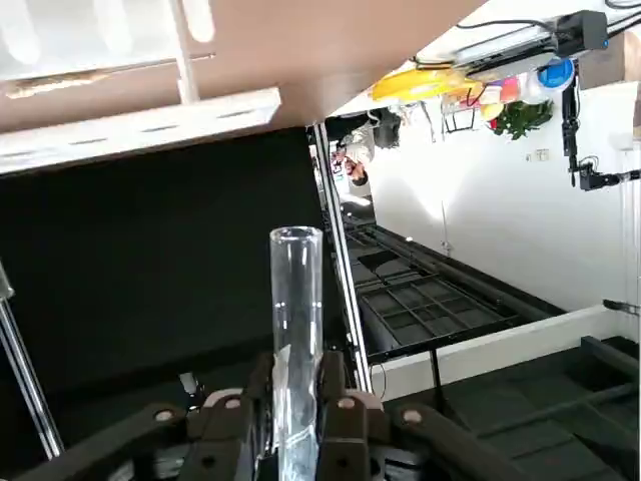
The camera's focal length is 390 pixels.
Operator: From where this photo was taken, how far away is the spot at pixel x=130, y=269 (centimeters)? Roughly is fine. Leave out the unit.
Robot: 134
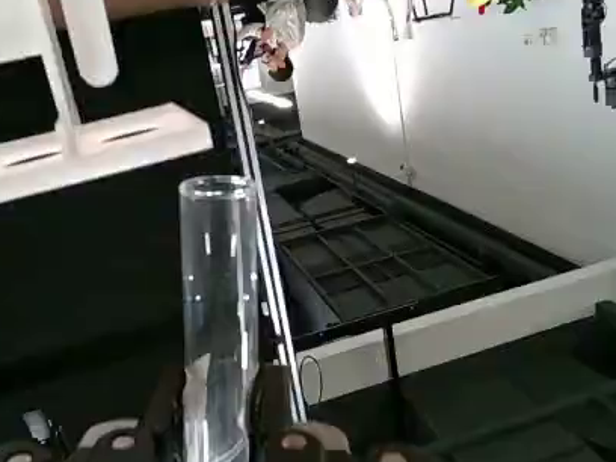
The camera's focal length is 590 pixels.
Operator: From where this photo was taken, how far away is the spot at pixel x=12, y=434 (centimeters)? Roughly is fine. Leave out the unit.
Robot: 142
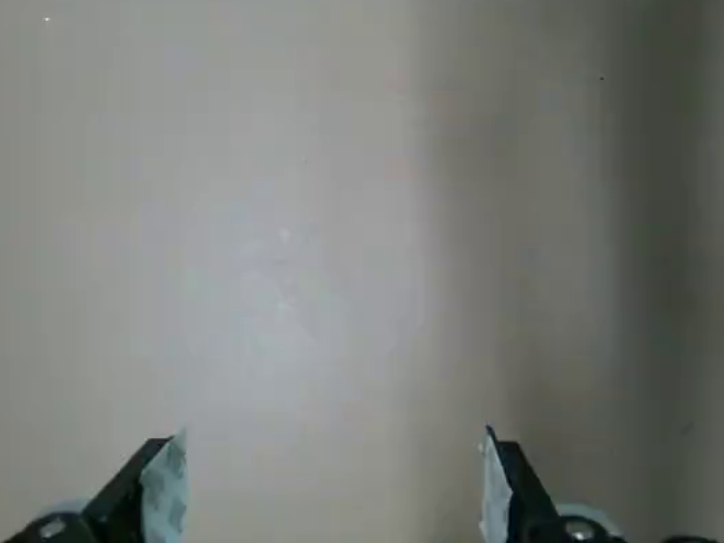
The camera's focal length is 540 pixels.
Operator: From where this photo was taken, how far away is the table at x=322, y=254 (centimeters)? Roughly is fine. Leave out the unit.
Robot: 56
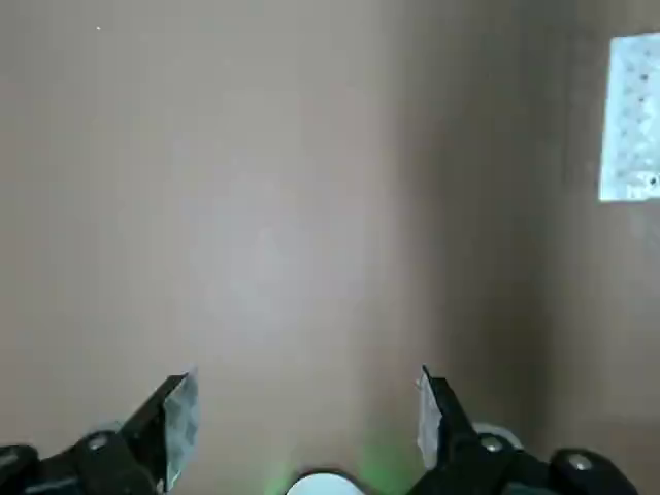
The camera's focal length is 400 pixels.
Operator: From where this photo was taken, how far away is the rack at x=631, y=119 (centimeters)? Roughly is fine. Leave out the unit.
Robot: 55
